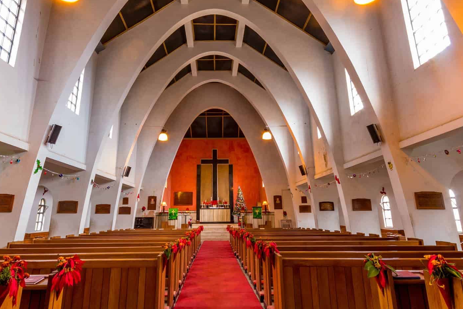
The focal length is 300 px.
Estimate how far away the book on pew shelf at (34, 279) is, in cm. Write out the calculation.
Endpoints: (24, 279), (45, 278)
True size ≈ 17.3 cm
Size in the image = √((45 − 24)² + (279 − 278)²) = 21 px
Distance from the camera = focal length × true size / size in the image = 300 × 17.3 / 21 = 247.1 cm
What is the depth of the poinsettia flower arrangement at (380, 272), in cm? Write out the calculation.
Endpoints: (364, 260), (387, 281)
True size ≈ 24.9 cm
Size in the image = √((387 − 364)² + (281 − 260)²) = 31 px
Distance from the camera = focal length × true size / size in the image = 300 × 24.9 / 31 = 241.0 cm
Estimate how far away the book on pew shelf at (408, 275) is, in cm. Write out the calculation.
Endpoints: (392, 274), (419, 275)
True size ≈ 22.8 cm
Size in the image = √((419 − 392)² + (275 − 274)²) = 27 px
Distance from the camera = focal length × true size / size in the image = 300 × 22.8 / 27 = 253.3 cm
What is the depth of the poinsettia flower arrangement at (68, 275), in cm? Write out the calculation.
Endpoints: (70, 255), (58, 296)
True size ≈ 33.3 cm
Size in the image = √((70 − 58)² + (296 − 255)²) = 43 px
Distance from the camera = focal length × true size / size in the image = 300 × 33.3 / 43 = 232.3 cm
